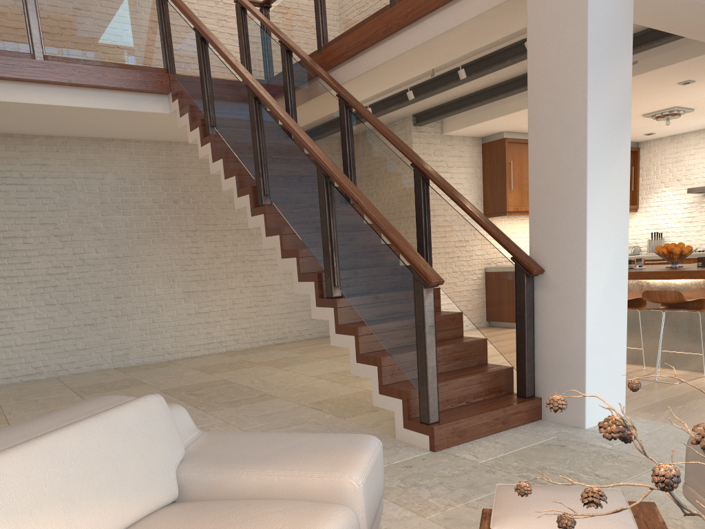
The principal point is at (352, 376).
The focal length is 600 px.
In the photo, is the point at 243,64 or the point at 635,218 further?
the point at 635,218

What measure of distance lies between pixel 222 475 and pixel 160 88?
18.2 ft

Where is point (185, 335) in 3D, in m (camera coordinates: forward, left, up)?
(8.31, 2.31, 0.57)

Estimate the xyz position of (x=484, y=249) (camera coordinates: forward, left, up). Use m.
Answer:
(4.33, -0.95, 0.92)

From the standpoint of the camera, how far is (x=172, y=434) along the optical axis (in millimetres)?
2243

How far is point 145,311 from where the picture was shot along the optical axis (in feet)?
26.2

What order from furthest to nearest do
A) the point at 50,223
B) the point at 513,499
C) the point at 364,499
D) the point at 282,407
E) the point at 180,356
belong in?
the point at 180,356, the point at 50,223, the point at 282,407, the point at 364,499, the point at 513,499

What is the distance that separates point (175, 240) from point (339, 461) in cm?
674

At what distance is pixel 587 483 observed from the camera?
3.04 m

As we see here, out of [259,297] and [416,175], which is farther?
[259,297]

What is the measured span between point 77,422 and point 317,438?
2.84 feet

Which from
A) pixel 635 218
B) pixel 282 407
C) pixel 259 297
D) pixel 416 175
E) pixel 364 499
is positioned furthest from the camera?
pixel 635 218

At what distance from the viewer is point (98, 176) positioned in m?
7.45

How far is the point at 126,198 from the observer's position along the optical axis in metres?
7.66

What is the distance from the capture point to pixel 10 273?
23.1 ft

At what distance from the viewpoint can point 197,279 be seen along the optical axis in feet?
27.3

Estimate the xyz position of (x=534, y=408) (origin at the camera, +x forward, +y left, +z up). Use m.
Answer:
(4.16, -1.26, -0.22)

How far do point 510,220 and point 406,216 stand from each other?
498cm

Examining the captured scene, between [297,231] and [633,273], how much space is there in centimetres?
295

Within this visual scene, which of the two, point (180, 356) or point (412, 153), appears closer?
point (412, 153)

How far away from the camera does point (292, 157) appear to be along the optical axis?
4597mm

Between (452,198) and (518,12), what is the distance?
55.2 inches

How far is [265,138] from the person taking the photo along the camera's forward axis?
491 centimetres
